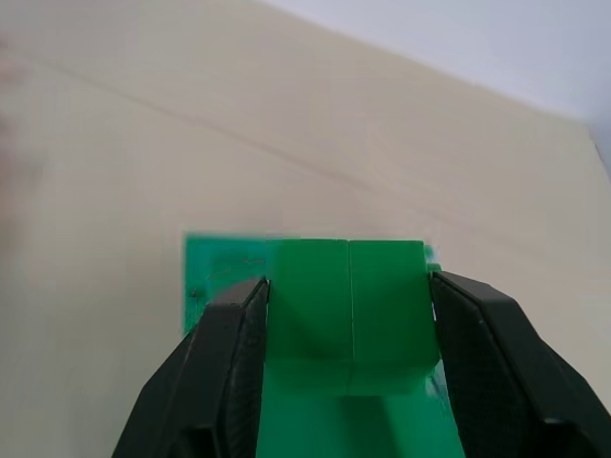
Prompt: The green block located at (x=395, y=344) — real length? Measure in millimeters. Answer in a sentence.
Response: The true length of the green block located at (x=395, y=344), not its pixel size, is 38 mm.

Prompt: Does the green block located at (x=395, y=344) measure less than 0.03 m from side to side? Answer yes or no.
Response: yes

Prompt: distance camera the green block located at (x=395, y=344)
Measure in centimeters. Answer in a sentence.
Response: In camera coordinates, the green block located at (x=395, y=344) has a depth of 9.6 cm.

